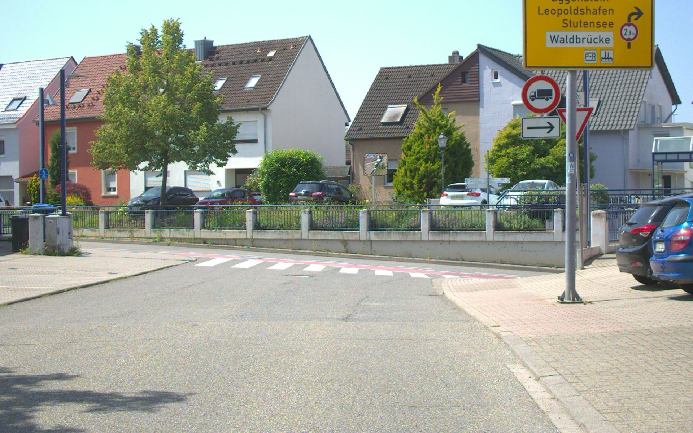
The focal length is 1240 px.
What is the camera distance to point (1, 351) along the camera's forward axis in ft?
42.1

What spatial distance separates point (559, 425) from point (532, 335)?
209 inches

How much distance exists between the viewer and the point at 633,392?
9.39 m

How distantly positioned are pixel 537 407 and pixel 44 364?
16.0 ft

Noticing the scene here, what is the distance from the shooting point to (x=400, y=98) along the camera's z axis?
2877 inches

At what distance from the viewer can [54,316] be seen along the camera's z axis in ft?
56.7

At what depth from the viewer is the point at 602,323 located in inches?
574

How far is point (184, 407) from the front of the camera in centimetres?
887

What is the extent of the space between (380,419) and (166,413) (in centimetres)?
149

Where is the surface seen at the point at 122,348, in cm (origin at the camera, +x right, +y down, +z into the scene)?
(-227, 138, 1265)

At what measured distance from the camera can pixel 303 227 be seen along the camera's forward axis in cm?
4983

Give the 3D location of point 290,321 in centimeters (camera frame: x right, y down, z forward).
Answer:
(-70, 141, 1611)

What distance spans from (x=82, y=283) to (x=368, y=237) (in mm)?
24856

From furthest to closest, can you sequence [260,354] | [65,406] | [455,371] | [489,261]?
[489,261] > [260,354] > [455,371] > [65,406]

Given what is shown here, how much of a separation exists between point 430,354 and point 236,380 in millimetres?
2583

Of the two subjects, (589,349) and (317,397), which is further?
(589,349)

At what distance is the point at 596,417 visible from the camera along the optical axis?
27.6 ft

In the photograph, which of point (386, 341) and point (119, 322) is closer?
point (386, 341)

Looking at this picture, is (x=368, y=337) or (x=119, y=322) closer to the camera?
(x=368, y=337)

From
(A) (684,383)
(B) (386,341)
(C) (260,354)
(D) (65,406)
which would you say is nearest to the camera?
(D) (65,406)

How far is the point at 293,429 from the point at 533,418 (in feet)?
5.90

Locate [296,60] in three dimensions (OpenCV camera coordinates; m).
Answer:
(-3.05, -9.61, 78.97)

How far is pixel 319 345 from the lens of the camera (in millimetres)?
12775
